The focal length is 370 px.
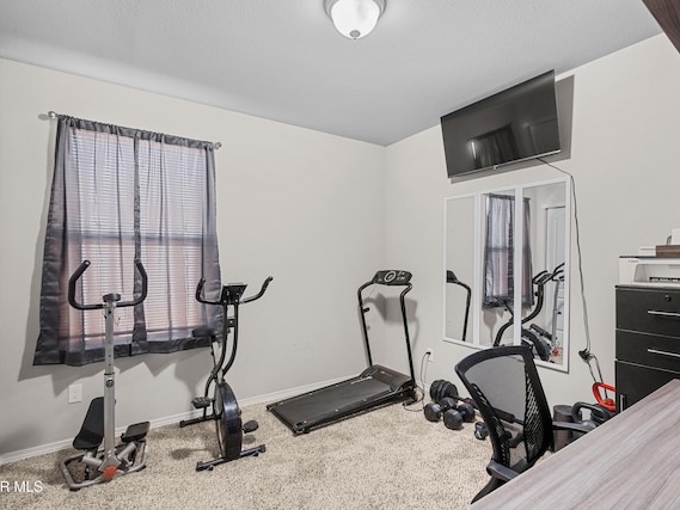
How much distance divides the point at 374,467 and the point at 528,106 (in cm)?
276

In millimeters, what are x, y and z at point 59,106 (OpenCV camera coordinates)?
(-1976, -1043, 2643)

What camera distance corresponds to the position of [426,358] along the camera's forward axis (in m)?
3.85

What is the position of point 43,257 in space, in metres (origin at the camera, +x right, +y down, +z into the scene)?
(-2.03, 0.02, 2.57)

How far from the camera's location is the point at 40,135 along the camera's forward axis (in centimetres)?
258

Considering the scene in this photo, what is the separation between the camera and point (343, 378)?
13.3 feet

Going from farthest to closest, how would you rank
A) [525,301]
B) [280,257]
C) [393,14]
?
[280,257]
[525,301]
[393,14]

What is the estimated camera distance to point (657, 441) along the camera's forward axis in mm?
1185

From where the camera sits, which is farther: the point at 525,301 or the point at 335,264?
the point at 335,264

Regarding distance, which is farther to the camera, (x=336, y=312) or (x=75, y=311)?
(x=336, y=312)

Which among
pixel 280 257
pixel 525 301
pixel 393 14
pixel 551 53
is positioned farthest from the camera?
pixel 280 257

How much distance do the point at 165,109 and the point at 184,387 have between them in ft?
7.55

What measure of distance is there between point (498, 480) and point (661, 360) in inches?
49.7

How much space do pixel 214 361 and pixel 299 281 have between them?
1130 mm

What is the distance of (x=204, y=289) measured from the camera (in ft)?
10.3

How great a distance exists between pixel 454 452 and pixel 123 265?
2.75 m

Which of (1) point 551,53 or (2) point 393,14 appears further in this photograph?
(1) point 551,53

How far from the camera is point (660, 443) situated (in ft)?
3.84

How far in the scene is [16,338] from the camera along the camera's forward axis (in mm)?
2528

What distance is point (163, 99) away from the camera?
3045 millimetres

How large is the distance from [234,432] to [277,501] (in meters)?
0.54

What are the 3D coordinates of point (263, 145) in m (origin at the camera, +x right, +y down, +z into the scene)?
(-0.72, -1.04, 3.54)

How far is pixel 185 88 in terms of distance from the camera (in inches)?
115
